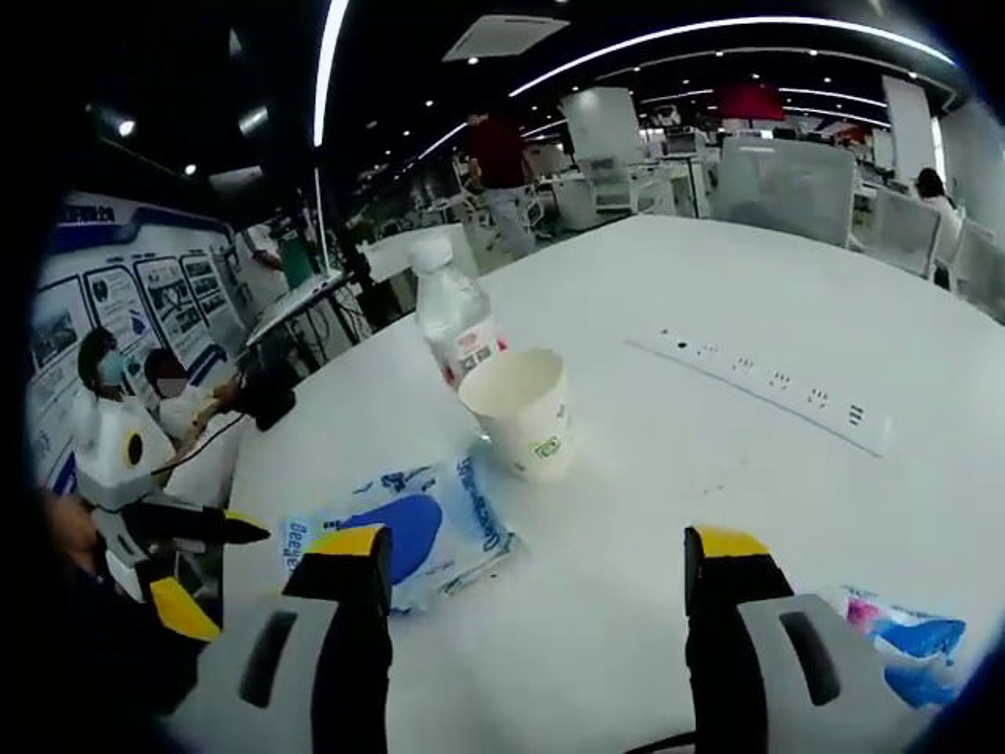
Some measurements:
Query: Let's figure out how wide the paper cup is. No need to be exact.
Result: 6cm.
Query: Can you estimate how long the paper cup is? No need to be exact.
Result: 9cm.
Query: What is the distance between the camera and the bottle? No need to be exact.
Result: 23cm.
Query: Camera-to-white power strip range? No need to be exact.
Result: 26cm.
